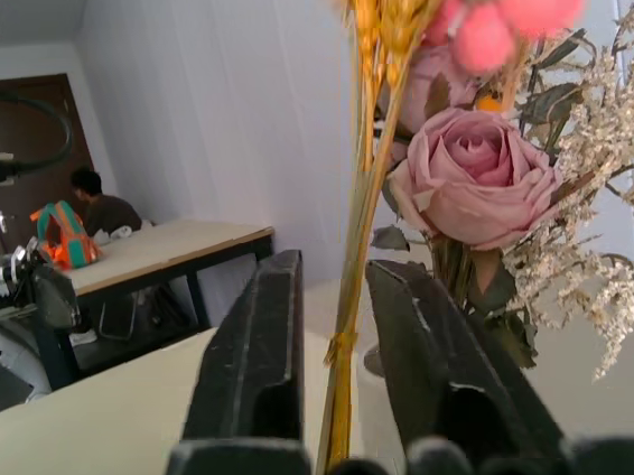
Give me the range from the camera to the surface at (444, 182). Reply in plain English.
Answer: Looking through the camera, the surface at (444, 182) is about 15.2 cm away.
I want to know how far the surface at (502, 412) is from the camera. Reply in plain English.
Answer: From the viewpoint of this photo, the surface at (502, 412) is 6.2 cm away.
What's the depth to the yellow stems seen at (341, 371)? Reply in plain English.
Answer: The yellow stems seen at (341, 371) has a depth from the camera of 10.5 cm.
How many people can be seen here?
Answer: There is one person visible, in the background.
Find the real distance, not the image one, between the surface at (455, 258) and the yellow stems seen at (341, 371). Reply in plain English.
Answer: In the real scene, the surface at (455, 258) and the yellow stems seen at (341, 371) are separated by 7.7 cm, point to point.
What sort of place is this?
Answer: An indoor room with tables
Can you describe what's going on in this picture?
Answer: A dark gripper is positioned around a bundle of golden, wheat-like stalks, with a dusty pink rose and other decorative flowers just behind it. In the background, a dark-haired person is by a long table with an orange and teal bag on it, near a brown door.
